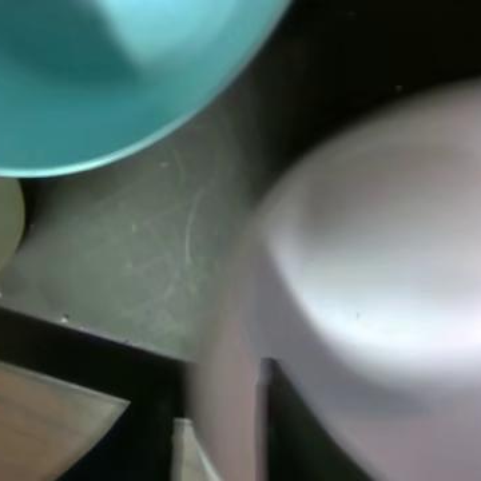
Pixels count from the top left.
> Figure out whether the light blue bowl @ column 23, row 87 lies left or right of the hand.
Left
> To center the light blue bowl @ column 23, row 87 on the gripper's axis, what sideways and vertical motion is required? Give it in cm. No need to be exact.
Left: 5 centimeters / up: 6 centimeters
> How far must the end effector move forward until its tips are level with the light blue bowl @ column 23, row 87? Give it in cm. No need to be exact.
Around 5 centimeters
